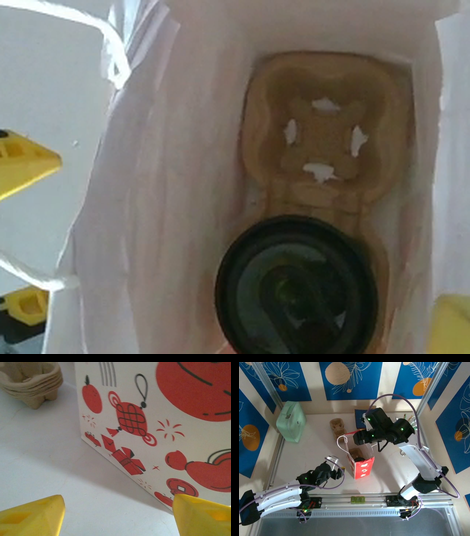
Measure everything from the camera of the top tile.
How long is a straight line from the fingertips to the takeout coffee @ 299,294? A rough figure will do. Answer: Around 23 cm, I'd say.
